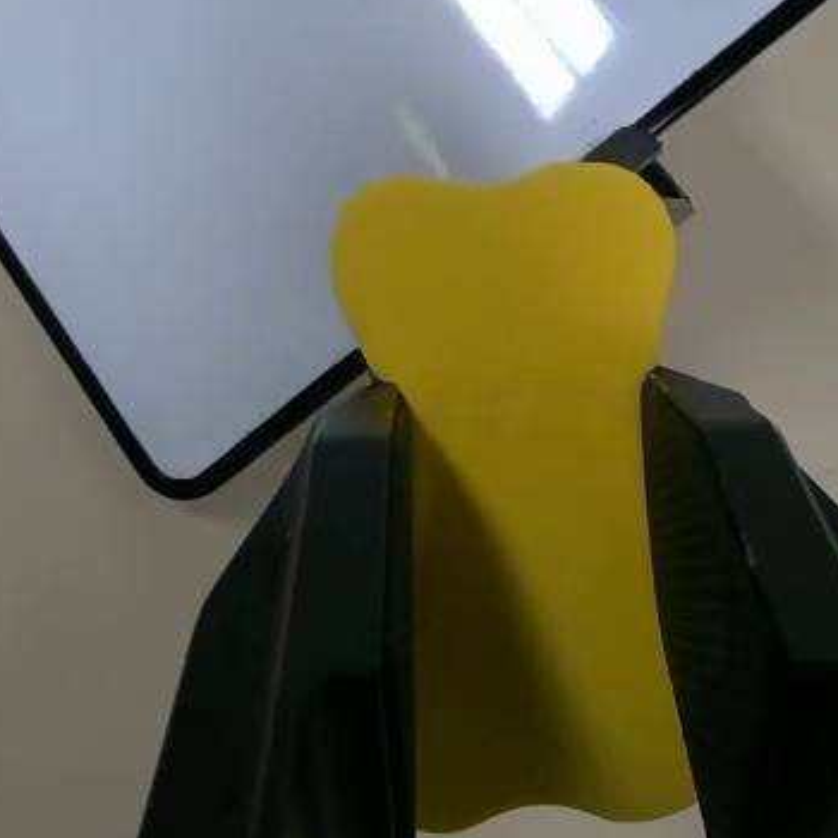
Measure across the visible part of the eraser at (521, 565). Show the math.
Physical size ≈ 6.2 cm
Endpoints: (499, 184), (535, 805)
Size in pixels = sqrt((535 - 499)^2 + (805 - 184)^2) = 622 px
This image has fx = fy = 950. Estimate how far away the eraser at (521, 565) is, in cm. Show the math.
Distance = focal length * physical size / size in pixels = 950 * 6.2 / 622 = 9.5 cm
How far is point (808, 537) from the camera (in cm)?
6.7
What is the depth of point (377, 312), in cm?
9.8
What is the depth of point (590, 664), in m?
0.091
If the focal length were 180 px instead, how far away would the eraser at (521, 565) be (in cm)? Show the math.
Distance = focal length * physical size / size in pixels = 180 * 6.2 / 622 = 1.8 cm
